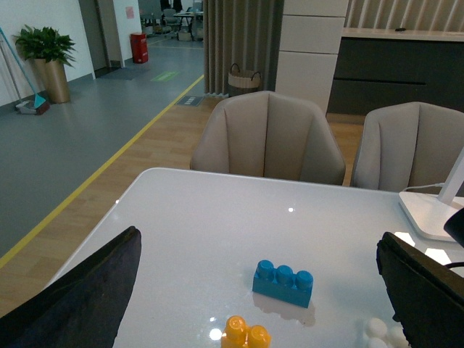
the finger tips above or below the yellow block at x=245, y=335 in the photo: above
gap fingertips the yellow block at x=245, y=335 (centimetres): 33.1
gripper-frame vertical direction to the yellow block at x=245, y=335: down
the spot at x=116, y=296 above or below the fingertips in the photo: below
